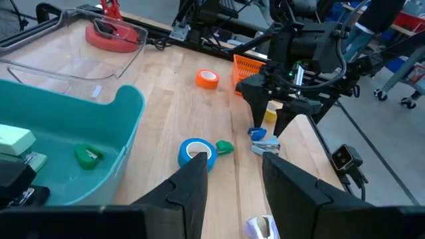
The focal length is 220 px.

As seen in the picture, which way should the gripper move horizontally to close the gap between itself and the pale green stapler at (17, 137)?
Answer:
Left.
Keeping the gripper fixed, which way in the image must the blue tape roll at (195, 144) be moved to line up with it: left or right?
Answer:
Right.
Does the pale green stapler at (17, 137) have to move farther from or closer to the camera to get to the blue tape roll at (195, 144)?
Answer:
Farther.
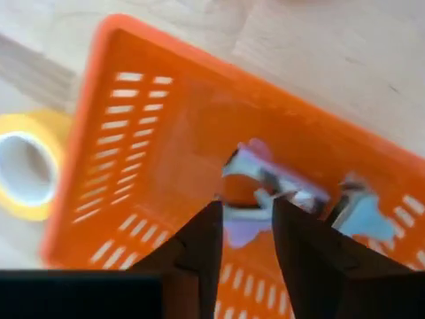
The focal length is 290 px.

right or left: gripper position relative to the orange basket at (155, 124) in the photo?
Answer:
Right.
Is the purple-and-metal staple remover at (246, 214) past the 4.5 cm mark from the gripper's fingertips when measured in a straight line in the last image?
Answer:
No.
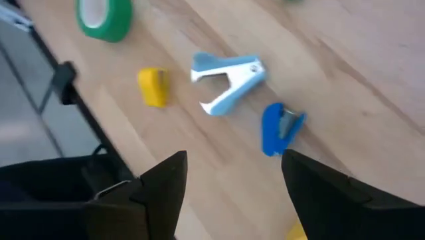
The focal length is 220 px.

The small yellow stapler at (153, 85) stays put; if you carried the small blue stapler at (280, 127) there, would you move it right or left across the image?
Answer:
Left.
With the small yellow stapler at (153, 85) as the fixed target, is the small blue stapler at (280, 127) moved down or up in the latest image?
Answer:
Up.
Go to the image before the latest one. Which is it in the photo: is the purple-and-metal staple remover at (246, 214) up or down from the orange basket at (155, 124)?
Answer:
Down.
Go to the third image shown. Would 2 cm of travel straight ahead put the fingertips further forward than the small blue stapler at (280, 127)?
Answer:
No.
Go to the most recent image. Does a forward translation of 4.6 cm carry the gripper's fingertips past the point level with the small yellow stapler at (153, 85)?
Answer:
No.
